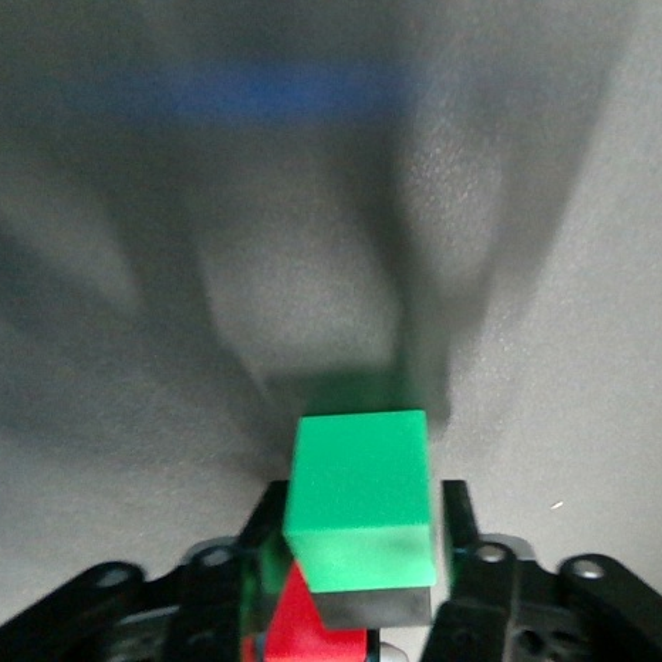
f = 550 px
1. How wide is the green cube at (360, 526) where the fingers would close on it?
33 millimeters
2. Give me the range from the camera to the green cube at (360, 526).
121 millimeters
